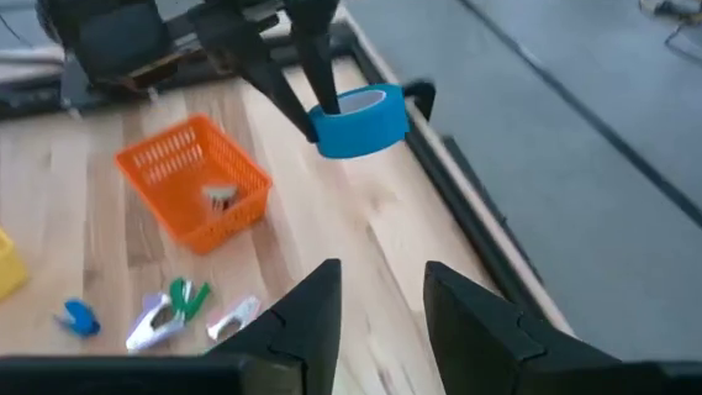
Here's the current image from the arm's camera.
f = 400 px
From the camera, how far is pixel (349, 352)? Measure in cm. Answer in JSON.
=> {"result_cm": 36.9}
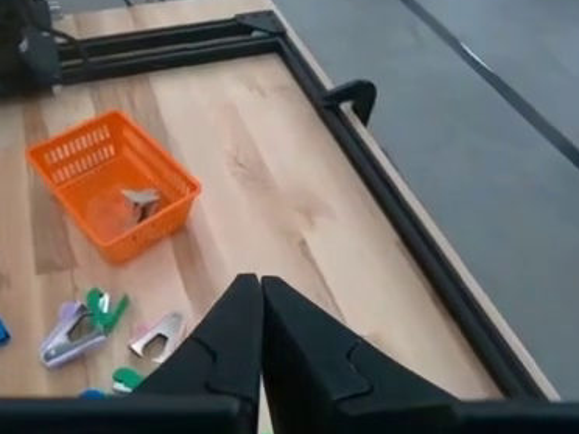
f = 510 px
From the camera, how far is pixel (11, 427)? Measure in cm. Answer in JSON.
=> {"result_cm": 3.2}
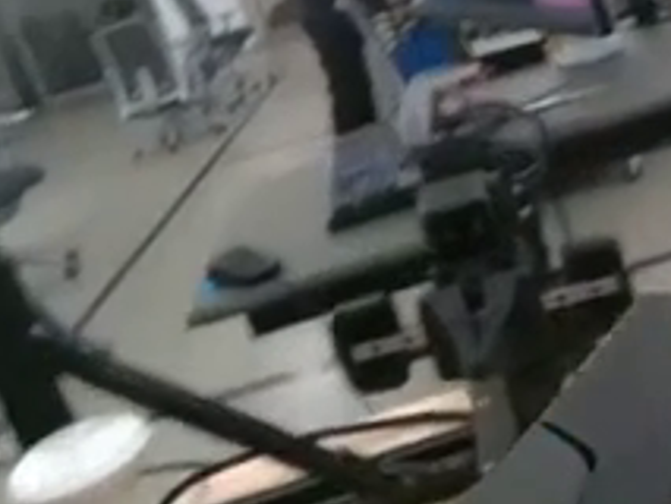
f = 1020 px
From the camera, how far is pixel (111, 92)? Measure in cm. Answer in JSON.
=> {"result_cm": 569.6}
